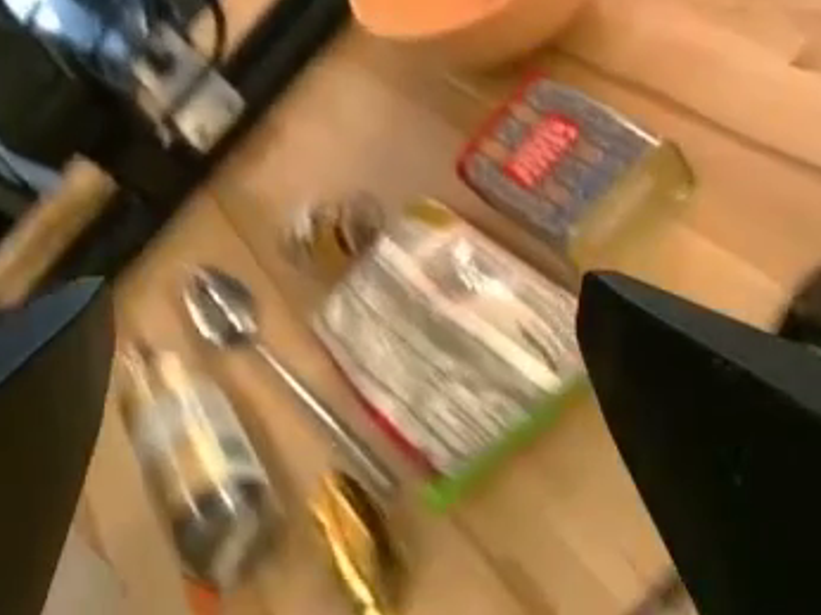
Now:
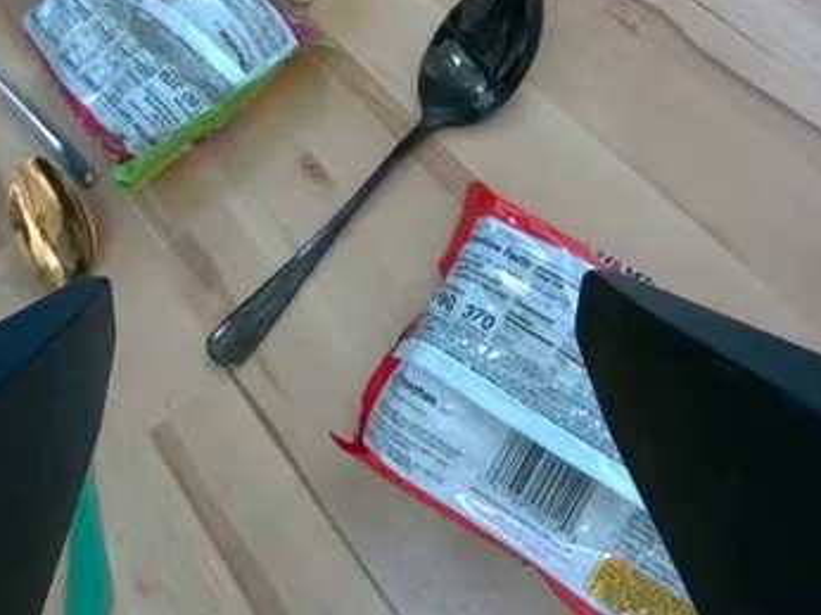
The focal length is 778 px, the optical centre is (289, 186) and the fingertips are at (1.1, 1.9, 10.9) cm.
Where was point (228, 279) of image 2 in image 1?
[564, 614]
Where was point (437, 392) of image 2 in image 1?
out of view
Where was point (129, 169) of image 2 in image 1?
[440, 491]
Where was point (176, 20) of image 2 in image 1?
[472, 321]
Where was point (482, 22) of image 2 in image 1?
out of view
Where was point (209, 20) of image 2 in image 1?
[509, 319]
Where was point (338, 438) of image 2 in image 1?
out of view
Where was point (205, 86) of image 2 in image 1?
[514, 393]
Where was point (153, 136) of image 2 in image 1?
[463, 451]
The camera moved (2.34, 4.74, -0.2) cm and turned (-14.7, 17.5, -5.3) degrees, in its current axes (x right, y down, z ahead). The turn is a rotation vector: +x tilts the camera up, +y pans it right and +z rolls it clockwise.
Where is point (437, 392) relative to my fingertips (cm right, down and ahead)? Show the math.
Match in image 1: out of view, so can't triangulate
Estimated depth ≈ 26.3 cm
Right of the camera = (x − centre x) × depth / focal length = (437 − 289) × 26.3 / 778 = 5.0 cm
Down from the camera = (y − centre y) × depth / focal length = (392 − 186) × 26.3 / 778 = 7.0 cm
From the fingertips = (right, down, depth) − fingertips = (5.0, 7.0, 26.3) − (1.1, 1.9, 10.9) = (3.9, 5.1, 15.4) cm
Between the fingers? no
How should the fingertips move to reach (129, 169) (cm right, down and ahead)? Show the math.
Match in image 1: (440, 491)
Lens distortion: small
Without the rotation = (440, 491) rotated by (14.7, -17.5, 5.3) degrees = (179, 276)
Parallax in y = 276 − 169 = 107 px
Pixels from centre = 276 − 186 = 90 px
Depth = (focal length × move down − pixels from centre × move ahead) / parallax = (778 × 4.74 − 90 × (-0.2)) / 107 = (3687.72 − (-18)) / 107 = 3705.72 / 107 = 34.6 cm
Right of the camera = (x − centre x) × depth / focal length = (129 − 289) × 34.6 / 778 = -7.1 cm
Down from the camera = (y − centre y) × depth / focal length = (169 − 186) × 34.6 / 778 = -0.8 cm
From the fingertips = (right, down, depth) − fingertips = (-7.1, -0.8, 34.6) − (1.1, 1.9, 10.9) = (-8.2, -2.7, 23.7) cm
Between the fingers? no
